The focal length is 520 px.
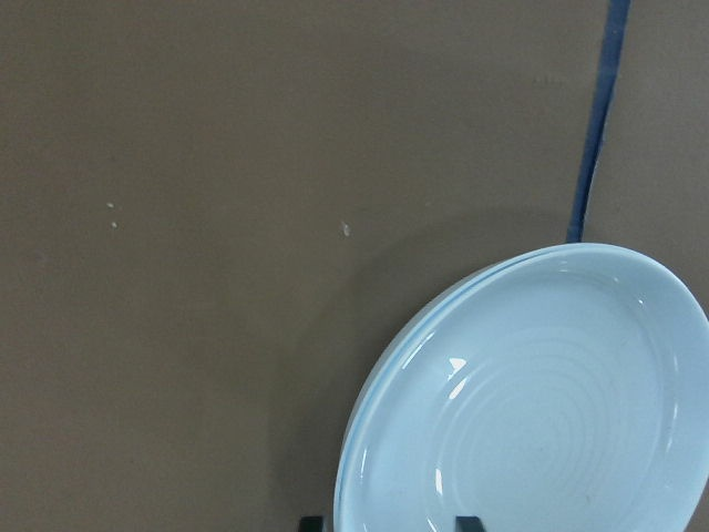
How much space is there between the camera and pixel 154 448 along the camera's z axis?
179mm

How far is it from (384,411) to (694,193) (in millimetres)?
172

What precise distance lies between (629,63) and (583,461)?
17.2 cm

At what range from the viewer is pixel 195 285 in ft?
0.56

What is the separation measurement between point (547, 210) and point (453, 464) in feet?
0.36

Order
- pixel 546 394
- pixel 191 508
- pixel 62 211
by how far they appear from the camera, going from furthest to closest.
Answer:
1. pixel 546 394
2. pixel 191 508
3. pixel 62 211

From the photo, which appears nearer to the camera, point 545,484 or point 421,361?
point 421,361

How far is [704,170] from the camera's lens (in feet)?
0.77

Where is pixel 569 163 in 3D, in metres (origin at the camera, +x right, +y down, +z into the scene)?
(0.087, -0.045, 0.210)

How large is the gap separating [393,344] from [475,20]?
0.393ft

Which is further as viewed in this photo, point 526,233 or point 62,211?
point 526,233

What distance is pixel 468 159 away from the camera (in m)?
0.20

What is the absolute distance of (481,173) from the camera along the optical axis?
198 millimetres

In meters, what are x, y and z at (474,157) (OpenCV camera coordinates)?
(0.045, -0.044, 0.196)

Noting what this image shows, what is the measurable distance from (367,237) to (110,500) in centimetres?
12.6

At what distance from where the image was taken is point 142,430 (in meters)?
0.18

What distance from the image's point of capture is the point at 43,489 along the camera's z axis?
0.17 meters

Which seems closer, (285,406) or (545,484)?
(285,406)

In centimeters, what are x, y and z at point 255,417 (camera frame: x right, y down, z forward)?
(-3.5, 5.1, 18.8)

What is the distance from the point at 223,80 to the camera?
0.531 feet

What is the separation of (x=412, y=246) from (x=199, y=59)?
9.5cm

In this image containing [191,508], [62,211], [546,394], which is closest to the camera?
[62,211]

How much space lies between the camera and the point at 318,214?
18.0cm
